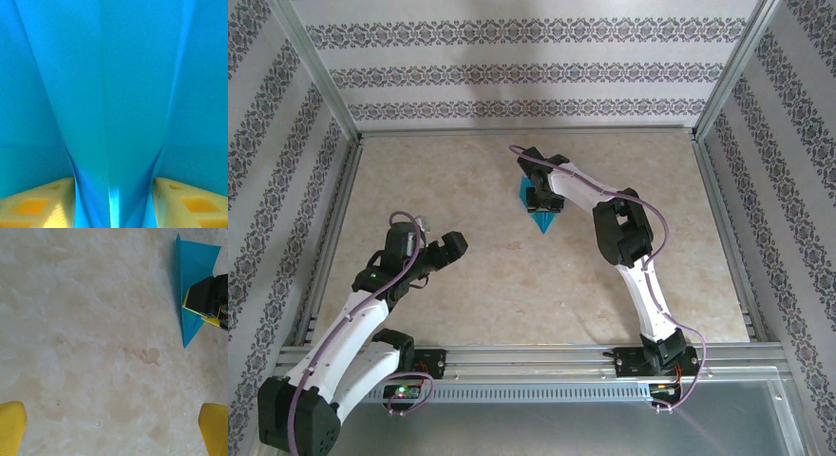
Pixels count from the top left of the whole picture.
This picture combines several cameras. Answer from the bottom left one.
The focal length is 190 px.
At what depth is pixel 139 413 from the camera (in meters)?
0.264

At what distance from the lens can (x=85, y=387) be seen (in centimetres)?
21.8

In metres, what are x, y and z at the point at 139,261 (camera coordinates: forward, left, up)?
(0.298, -0.041, 0.128)

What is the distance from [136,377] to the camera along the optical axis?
26.7 cm

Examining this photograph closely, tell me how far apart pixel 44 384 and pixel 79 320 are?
82 millimetres

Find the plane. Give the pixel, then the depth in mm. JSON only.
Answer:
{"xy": [190, 266], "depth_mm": 340}

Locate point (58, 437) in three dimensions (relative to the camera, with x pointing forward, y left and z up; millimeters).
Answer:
(193, 59, -100)

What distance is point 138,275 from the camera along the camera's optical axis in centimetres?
29.2

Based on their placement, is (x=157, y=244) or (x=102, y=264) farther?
(x=157, y=244)

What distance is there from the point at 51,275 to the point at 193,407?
0.321m

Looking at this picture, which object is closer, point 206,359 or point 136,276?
point 136,276

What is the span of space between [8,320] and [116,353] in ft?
0.434

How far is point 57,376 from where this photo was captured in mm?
200

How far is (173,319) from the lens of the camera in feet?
1.099

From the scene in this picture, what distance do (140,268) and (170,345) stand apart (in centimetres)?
13.7

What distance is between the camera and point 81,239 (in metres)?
0.236

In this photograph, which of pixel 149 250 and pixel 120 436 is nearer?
pixel 120 436

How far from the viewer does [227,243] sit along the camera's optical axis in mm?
521
